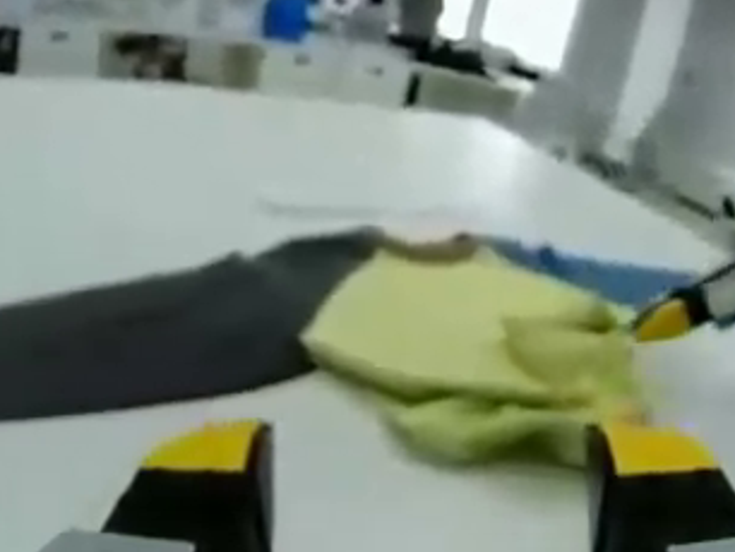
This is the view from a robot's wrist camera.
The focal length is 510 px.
Measured in 3D, the distance from the spot at 724,85 to the spot at 236,27 is 4.26m.
Looking at the spot at 198,6 and the spot at 349,546, the camera sits closer to the spot at 349,546.
The distance from the camera to the spot at 724,85 comes out to 3.66m.
In this image, the depth of the spot at 541,375 is roughly 0.33m.
